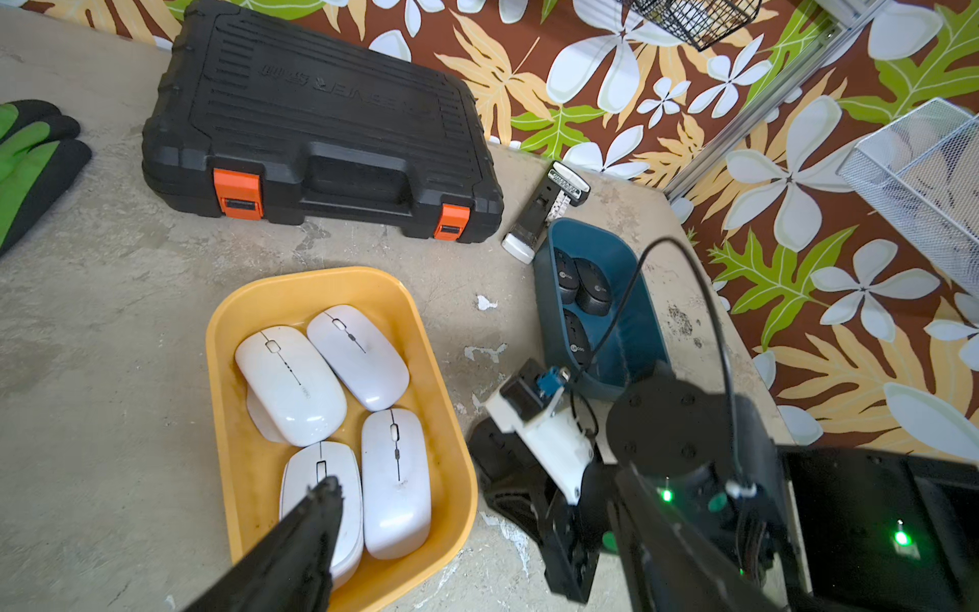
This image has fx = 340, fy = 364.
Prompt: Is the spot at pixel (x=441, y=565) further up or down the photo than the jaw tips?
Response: down

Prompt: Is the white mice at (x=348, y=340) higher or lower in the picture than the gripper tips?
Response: higher

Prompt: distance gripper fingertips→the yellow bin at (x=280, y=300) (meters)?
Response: about 0.290 meters

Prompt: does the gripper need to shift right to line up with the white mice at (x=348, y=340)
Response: no

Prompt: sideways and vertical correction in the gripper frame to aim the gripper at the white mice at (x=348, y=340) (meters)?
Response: left by 0.133 meters, down by 0.094 meters

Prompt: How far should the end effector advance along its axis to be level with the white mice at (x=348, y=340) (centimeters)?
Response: about 21.6 centimeters

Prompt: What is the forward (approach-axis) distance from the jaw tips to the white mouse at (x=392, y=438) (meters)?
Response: about 0.160 meters

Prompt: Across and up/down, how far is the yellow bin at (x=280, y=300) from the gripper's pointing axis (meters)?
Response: left by 0.187 meters, down by 0.053 meters

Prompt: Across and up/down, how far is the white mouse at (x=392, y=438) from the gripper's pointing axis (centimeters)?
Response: left by 8.4 centimeters, down by 15.5 centimeters

